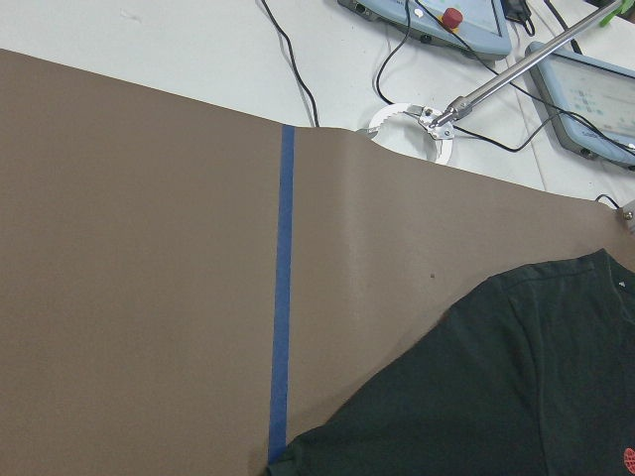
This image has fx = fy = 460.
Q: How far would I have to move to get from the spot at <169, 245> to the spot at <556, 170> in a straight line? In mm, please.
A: 594 millimetres
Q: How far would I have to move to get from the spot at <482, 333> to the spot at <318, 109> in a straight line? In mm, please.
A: 330 millimetres
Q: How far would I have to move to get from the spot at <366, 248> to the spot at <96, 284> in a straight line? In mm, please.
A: 183 millimetres
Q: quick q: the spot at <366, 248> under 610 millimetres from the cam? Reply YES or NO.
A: YES
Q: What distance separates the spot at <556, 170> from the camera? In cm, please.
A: 67.3 centimetres
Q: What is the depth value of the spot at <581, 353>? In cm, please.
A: 37.4 centimetres
